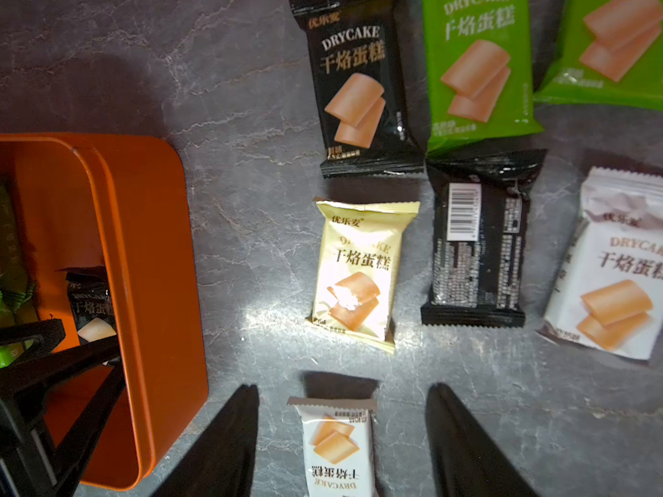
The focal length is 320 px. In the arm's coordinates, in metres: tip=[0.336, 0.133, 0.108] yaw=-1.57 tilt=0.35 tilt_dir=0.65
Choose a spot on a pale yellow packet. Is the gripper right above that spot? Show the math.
Pale yellow packet: at (357, 270)
Where the gripper would land: (373, 293)
Gap right in the picture ≈ -0.009 m
Gap up in the picture ≈ 0.012 m
Picture right, in the arm's axes = (cos(yaw), sin(yaw)) = (cos(-1.57), sin(-1.57)) = (0.001, -1.000)
Picture up, in the arm's axes = (-sin(yaw), cos(yaw)) = (1.000, 0.001)
Move = gap right × picture right + gap up × picture up = -0.009 × (0.001, -1.000) + 0.012 × (1.000, 0.001) = (0.012, 0.009) m
Goal = tip + move = (0.336, 0.133) + (0.012, 0.009) = (0.348, 0.142) m
Distance to move = √(0.012² + 0.009²) = 0.015 m
Lined up (within 0.02 m)? 0.015 < 0.02, so yes
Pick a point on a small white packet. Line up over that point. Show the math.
Small white packet: at (339, 458)
Where the gripper would land: (373, 293)
Gap right in the picture ≈ -0.018 m
Gap up in the picture ≈ -0.106 m
Picture right, in the arm's axes = (cos(yaw), sin(yaw)) = (cos(-1.57), sin(-1.57)) = (0.001, -1.000)
Picture up, in the arm's axes = (-sin(yaw), cos(yaw)) = (1.000, 0.001)
Move = gap right × picture right + gap up × picture up = -0.018 × (0.001, -1.000) + (-0.106) × (1.000, 0.001) = (-0.106, 0.018) m
Goal = tip + move = (0.336, 0.133) + (-0.106, 0.018) = (0.230, 0.151) m
Distance to move = √((-0.106)² + 0.018²) = 0.108 m
Lined up to begin with (within 0.02 m)? 0.108 ≥ 0.02, so no
